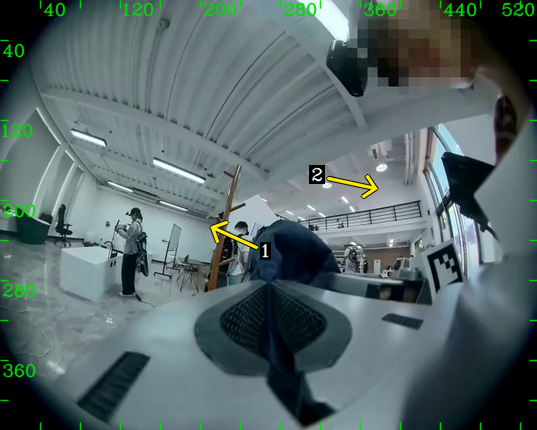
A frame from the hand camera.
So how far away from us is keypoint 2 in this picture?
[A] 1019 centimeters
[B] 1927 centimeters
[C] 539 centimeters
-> C
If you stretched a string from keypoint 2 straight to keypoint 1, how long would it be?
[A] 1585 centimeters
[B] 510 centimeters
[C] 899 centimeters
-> C
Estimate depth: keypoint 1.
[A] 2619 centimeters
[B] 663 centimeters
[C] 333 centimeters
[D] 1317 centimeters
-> B
